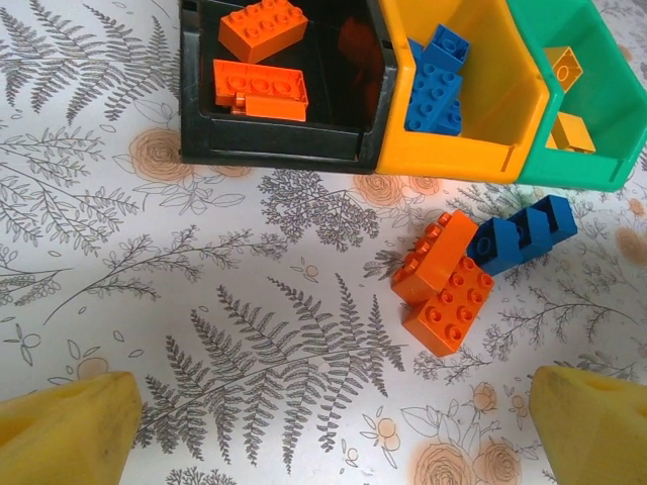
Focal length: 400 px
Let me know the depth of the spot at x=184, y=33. roughly 188 mm
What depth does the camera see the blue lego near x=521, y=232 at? roughly 290 mm
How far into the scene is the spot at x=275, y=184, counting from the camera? roughly 262 mm
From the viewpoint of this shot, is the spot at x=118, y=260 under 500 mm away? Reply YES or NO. YES
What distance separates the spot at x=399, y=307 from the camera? roughly 255 mm
